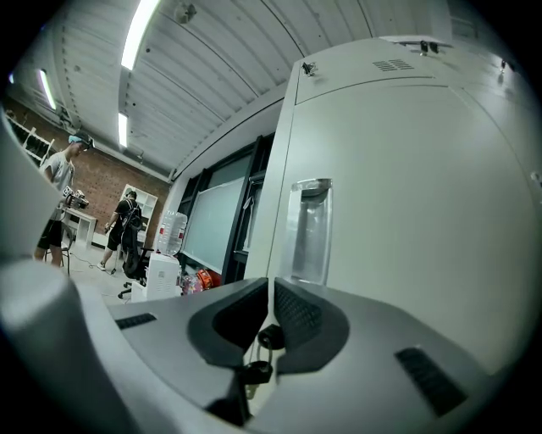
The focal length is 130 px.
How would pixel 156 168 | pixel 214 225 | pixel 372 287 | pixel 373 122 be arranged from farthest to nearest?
1. pixel 156 168
2. pixel 214 225
3. pixel 373 122
4. pixel 372 287

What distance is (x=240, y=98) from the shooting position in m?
1.345

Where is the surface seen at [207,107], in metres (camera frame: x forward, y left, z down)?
(1.447, 0.933, -1.583)

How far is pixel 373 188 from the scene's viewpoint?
8.5 centimetres

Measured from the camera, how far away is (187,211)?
2.397m

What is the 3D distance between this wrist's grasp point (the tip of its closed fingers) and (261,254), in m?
0.025

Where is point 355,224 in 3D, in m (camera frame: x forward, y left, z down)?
(0.087, -0.065, 0.008)

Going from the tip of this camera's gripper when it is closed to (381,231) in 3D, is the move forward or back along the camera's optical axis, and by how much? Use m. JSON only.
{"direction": "back", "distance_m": 0.033}

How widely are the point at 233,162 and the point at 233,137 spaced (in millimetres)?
466

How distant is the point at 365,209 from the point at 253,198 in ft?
4.245

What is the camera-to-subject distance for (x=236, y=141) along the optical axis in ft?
5.854

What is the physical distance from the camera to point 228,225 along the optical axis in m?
1.517

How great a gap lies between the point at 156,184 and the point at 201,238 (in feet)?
9.652

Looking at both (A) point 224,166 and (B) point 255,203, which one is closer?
(B) point 255,203

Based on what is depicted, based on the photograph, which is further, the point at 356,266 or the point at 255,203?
the point at 255,203

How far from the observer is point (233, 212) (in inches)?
60.63

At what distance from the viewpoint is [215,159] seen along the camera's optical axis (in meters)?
2.276

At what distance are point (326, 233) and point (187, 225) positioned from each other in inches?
109.42

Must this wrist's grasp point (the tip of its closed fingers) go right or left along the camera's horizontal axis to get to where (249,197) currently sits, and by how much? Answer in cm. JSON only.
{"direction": "left", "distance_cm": 21.0}

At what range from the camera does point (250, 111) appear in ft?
4.551

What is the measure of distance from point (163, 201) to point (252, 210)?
3614mm

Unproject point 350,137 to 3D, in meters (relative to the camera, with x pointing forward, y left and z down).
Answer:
(0.109, -0.084, -0.080)

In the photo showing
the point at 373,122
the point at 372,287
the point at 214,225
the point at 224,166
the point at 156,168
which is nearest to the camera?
the point at 372,287

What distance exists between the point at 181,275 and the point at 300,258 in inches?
75.95

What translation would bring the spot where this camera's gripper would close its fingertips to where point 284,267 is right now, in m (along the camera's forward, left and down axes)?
(0.002, -0.020, -0.005)

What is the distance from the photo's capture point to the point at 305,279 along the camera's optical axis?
95 mm
